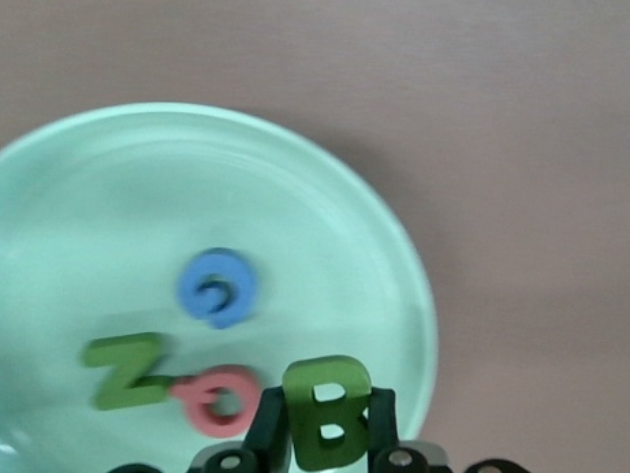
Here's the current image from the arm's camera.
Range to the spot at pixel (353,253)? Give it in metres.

0.215 meters

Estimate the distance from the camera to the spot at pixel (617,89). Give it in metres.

0.208 meters

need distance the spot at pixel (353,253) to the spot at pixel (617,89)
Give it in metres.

0.130 meters

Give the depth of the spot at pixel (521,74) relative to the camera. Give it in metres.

0.207 meters

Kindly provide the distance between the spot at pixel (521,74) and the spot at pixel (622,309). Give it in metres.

0.119 meters

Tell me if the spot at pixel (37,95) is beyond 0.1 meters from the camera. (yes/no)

Yes

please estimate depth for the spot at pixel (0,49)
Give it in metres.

0.205 meters

